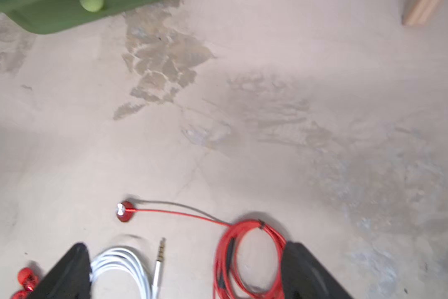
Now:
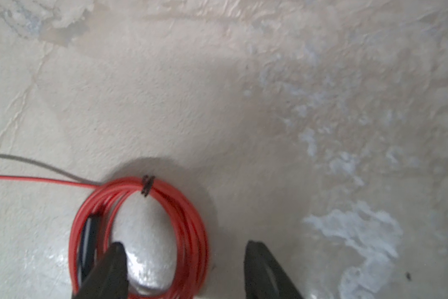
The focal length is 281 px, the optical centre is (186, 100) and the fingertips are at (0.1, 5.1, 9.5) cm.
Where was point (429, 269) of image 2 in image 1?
[416, 287]
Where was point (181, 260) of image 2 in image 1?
[279, 270]
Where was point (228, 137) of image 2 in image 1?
[301, 204]
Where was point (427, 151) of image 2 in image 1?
[407, 221]
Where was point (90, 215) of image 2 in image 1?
[228, 239]
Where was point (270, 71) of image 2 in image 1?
[322, 173]
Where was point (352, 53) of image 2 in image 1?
[363, 168]
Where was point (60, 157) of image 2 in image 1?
[209, 207]
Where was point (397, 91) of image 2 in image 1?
[388, 188]
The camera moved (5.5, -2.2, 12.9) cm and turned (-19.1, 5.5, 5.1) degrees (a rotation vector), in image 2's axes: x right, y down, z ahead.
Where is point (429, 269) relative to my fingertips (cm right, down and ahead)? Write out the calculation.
Same point in image 1: (416, 287)
Lens distortion: small
Without the rotation = (416, 287) rotated by (19.1, -5.5, -5.1) degrees = (358, 150)
Parallax in y = 150 - 269 = -119 px
Pixels from centre = 150 - 100 = 50 px
Depth = (focal length × move down - pixels from centre × move ahead) / parallax = (281 × (-2.2) - 50 × 12.9) / (-119) = (-618.2 - 645) / (-119) = -1263.2 / (-119) = 10.6 cm
Right of the camera ≈ 9.2 cm
Down from the camera ≈ 5.9 cm
Offset = (right, down, depth) - fingertips = (9.2, 5.9, 10.6) - (0.1, 5.1, 9.5) = (9.1, 0.8, 1.1) cm
Between the fingers? no
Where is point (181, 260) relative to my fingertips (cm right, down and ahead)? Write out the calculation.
Same point in image 1: (279, 270)
Lens distortion: small
Without the rotation = (279, 270) rotated by (19.1, -5.5, -5.1) degrees = (249, 151)
Parallax in y = 151 - 260 = -109 px
Pixels from centre = 151 - 100 = 51 px
Depth = (focal length × move down - pixels from centre × move ahead) / parallax = (281 × (-2.2) - 51 × 12.9) / (-109) = (-618.2 - 657.9) / (-109) = -1276.1 / (-109) = 11.7 cm
Right of the camera ≈ -0.2 cm
Down from the camera ≈ 6.2 cm
Offset = (right, down, depth) - fingertips = (-0.2, 6.2, 11.7) - (0.1, 5.1, 9.5) = (-0.3, 1.1, 2.2) cm
Between the fingers? no
